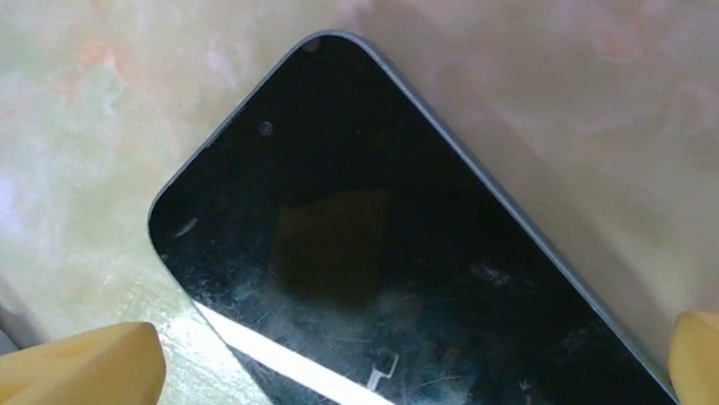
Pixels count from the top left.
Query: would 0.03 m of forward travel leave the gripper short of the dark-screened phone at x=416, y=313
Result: No.
